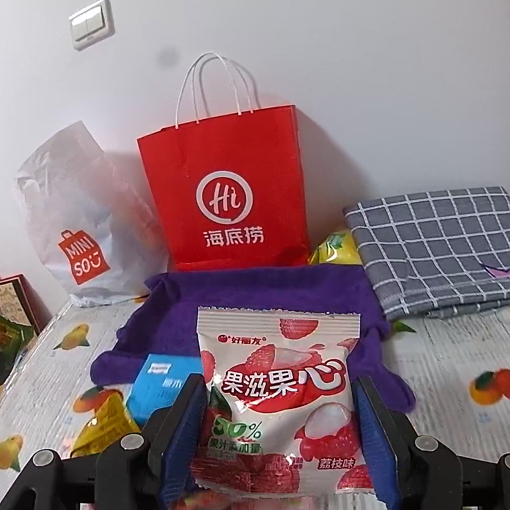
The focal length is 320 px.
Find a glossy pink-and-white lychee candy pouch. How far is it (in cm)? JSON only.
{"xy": [280, 431], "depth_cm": 9.6}
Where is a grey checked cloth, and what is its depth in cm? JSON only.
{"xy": [442, 254], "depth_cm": 44.9}
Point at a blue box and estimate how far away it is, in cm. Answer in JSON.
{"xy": [164, 374], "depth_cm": 29.9}
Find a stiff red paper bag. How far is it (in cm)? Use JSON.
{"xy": [223, 177], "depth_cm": 41.9}
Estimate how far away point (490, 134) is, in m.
0.432
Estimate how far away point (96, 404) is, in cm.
34.0
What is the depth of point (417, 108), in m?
0.428
